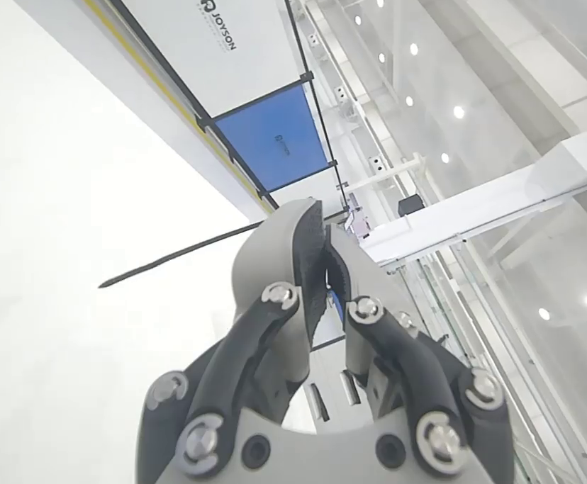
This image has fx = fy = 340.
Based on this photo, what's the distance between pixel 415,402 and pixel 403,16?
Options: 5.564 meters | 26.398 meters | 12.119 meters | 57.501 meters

5.564 meters

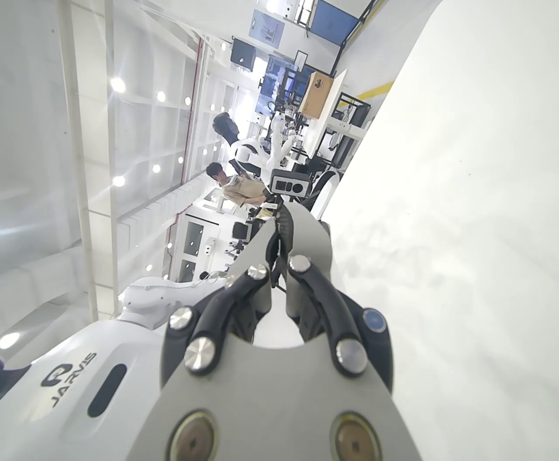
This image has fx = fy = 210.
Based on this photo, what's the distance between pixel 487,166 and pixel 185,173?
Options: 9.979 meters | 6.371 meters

6.371 meters

